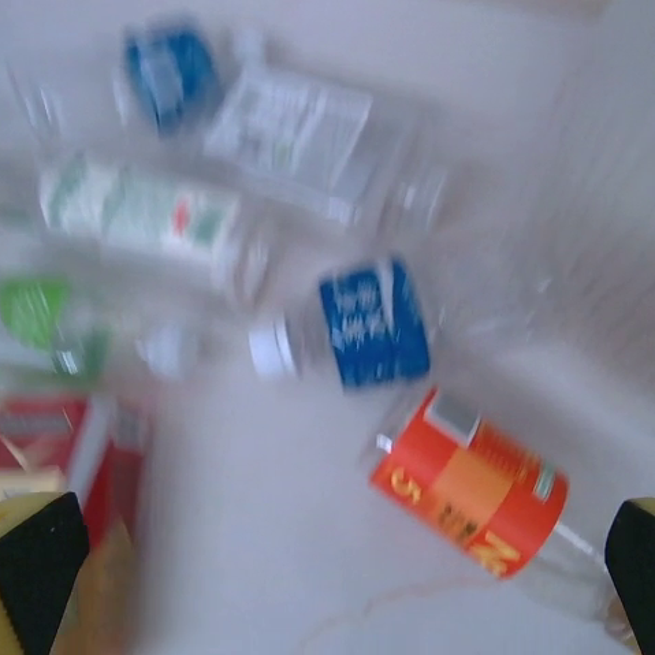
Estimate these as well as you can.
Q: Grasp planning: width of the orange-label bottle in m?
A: around 0.074 m
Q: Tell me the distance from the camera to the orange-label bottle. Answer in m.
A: around 0.233 m
